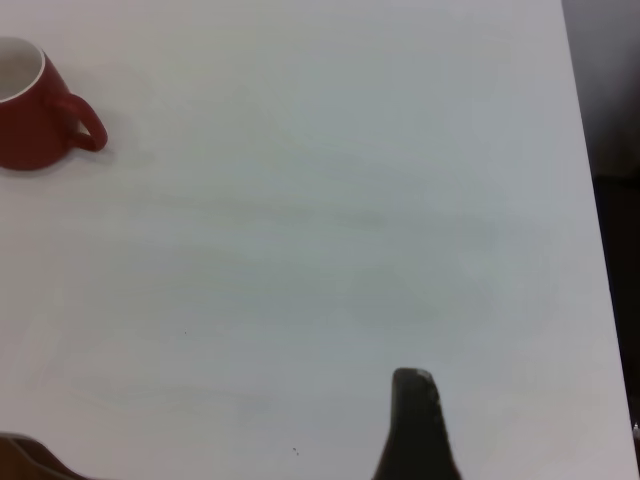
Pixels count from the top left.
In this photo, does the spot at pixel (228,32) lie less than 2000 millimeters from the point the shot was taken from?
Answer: yes
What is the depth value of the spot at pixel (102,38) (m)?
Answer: 0.633 meters
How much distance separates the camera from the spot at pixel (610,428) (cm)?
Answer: 45.3 centimeters
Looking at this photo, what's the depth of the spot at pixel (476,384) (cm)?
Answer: 46.7 centimeters
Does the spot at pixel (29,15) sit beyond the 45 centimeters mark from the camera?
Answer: yes
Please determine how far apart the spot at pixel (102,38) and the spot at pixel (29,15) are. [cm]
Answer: 8.8 centimeters
